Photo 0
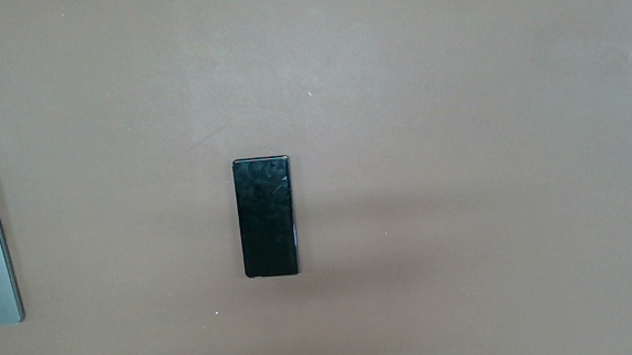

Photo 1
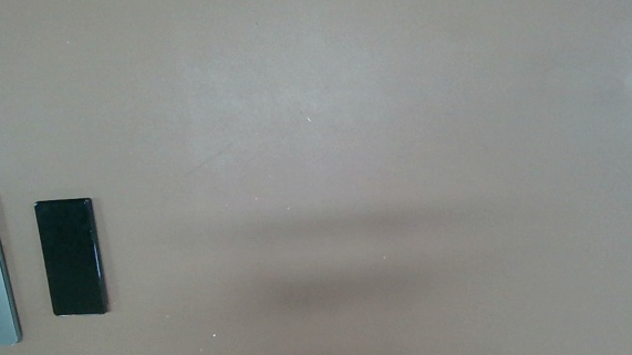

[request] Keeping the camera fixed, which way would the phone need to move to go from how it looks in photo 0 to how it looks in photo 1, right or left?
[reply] left
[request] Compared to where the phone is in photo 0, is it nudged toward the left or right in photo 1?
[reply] left
